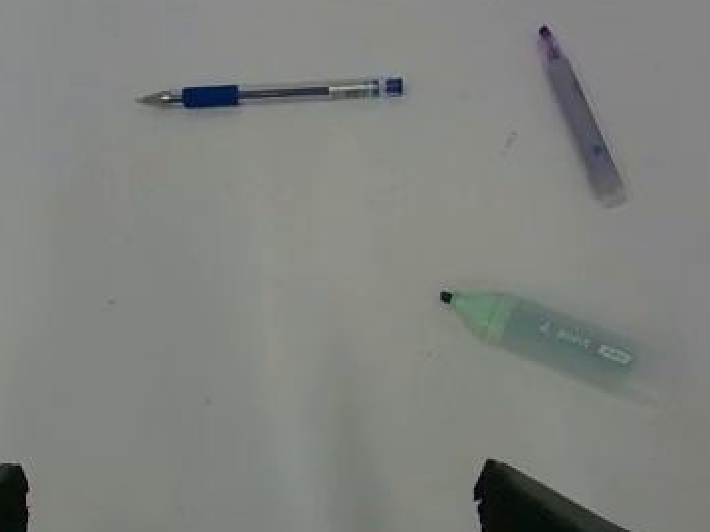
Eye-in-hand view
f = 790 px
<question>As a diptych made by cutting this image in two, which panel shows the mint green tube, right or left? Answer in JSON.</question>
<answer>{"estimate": "right"}</answer>
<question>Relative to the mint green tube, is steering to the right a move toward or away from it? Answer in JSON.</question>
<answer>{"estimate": "toward"}</answer>
